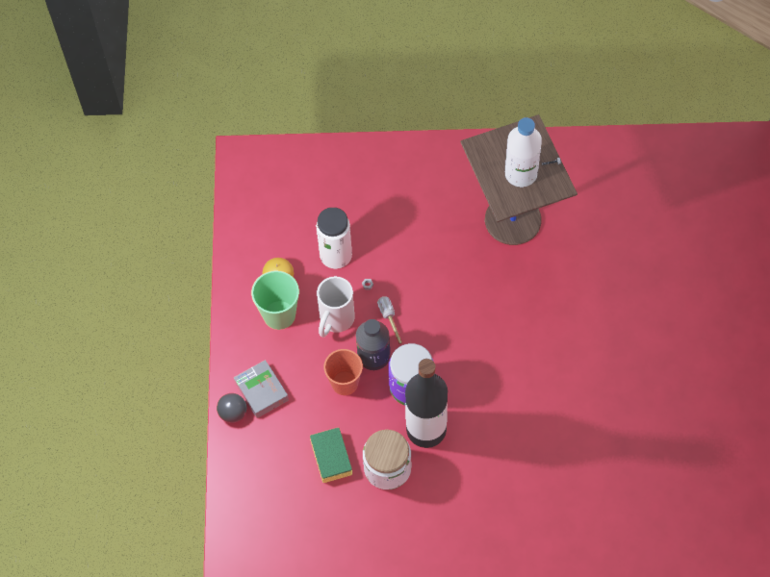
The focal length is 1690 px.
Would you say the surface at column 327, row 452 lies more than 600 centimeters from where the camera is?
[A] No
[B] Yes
[A]
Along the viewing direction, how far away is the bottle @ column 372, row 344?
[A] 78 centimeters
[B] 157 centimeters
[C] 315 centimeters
[C]
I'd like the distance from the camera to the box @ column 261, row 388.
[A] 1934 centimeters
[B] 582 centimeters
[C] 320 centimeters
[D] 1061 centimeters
[C]
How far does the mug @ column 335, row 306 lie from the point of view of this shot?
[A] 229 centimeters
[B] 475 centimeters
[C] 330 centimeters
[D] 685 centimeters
[C]
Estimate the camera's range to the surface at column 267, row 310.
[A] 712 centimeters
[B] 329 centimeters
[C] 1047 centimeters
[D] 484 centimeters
[B]
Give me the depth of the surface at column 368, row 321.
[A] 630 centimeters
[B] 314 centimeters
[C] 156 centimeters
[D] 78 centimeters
[B]
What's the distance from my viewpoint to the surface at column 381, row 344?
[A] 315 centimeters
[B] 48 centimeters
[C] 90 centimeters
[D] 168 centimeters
[A]
